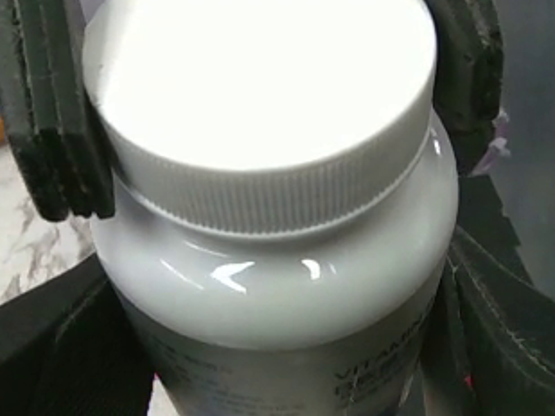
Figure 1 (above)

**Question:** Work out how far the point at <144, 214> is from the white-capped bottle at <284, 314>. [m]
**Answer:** About 0.020 metres.

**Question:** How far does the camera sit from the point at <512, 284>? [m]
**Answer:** Around 0.102 metres.

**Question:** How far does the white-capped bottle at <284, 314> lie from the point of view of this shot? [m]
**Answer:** It's 0.083 metres away.

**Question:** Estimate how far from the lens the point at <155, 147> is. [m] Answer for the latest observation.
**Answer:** Approximately 0.068 metres.

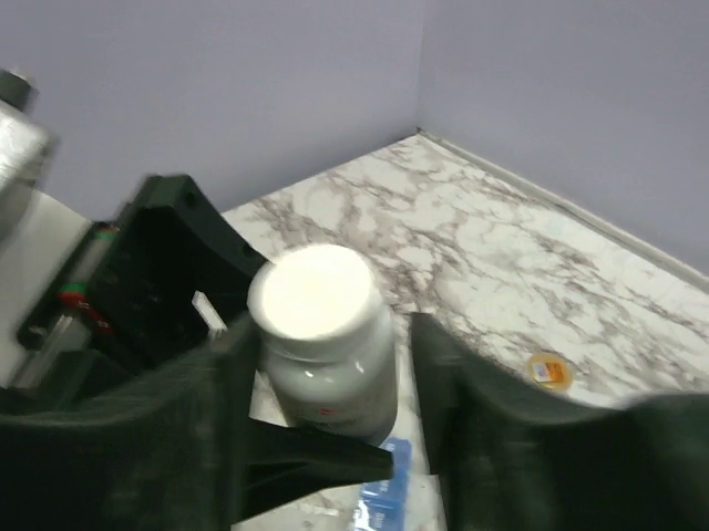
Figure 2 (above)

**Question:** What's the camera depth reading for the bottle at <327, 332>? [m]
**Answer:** About 0.124 metres.

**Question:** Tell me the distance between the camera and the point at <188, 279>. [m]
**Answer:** About 0.177 metres from the camera.

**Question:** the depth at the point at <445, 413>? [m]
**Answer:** I'd estimate 0.097 metres.

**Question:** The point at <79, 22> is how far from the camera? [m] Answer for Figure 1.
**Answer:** Looks like 0.081 metres.

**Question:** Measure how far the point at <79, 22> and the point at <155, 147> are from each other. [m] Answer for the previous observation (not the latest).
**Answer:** Around 0.023 metres, point to point.

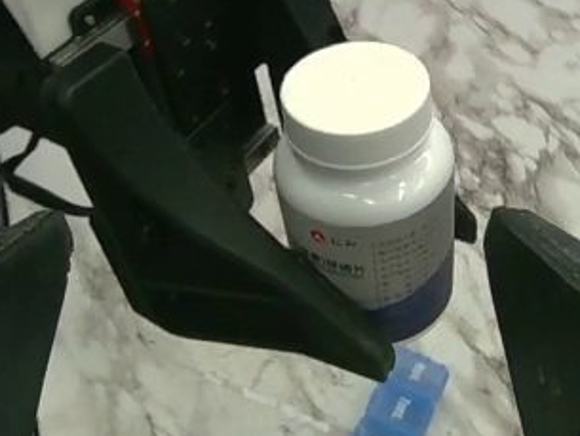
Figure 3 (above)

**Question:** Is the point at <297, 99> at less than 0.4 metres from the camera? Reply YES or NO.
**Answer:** YES.

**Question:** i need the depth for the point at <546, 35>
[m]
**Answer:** Its depth is about 0.792 metres.

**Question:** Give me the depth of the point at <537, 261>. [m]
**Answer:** Depth: 0.118 metres.

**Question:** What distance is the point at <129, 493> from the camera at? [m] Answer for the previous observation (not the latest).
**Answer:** Maybe 0.061 metres.

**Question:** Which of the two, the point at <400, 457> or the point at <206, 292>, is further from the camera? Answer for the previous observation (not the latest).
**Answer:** The point at <400, 457> is further.

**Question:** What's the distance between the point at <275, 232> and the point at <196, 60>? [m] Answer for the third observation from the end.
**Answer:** Around 0.020 metres.

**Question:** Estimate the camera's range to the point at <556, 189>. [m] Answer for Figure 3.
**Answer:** Somewhere near 0.647 metres.

